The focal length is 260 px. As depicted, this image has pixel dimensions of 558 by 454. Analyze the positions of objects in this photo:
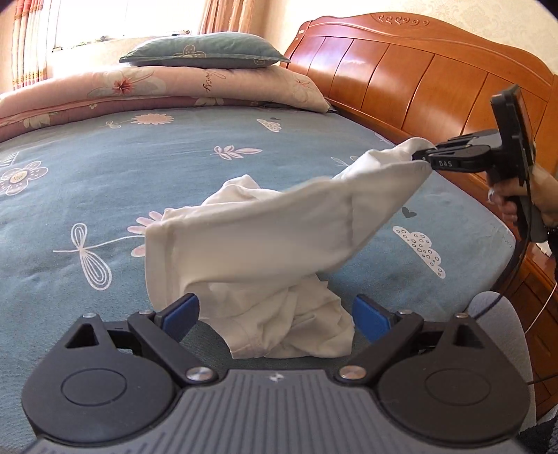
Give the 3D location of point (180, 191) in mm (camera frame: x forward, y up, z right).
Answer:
(421, 76, -165)

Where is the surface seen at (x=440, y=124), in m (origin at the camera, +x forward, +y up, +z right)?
(0.765, 0.418, 0.616)

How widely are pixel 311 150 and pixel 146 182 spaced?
441 mm

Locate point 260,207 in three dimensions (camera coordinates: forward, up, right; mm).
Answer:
(176, 19, -11)

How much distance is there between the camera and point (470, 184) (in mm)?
695

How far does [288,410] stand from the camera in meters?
0.048

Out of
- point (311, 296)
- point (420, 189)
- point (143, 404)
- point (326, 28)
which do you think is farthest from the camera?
point (326, 28)

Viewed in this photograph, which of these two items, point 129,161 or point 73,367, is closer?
point 73,367

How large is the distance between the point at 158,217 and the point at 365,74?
1181mm

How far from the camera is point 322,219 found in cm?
18.7

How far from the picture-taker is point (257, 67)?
3.218 ft

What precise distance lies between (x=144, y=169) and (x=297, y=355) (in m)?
0.440

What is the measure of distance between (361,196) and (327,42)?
1.562 metres

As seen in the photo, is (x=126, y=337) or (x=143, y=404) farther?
(x=126, y=337)

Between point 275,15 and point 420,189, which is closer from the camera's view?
point 420,189

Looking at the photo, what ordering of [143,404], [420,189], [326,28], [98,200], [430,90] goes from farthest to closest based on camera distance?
[326,28] → [430,90] → [420,189] → [98,200] → [143,404]

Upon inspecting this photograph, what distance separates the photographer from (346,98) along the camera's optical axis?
115.7cm

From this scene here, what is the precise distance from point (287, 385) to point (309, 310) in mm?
171

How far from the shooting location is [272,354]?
218mm

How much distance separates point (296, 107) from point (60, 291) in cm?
114.9

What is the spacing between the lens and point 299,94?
1047 mm

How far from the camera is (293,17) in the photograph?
160.0cm

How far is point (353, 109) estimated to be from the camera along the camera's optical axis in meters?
1.121
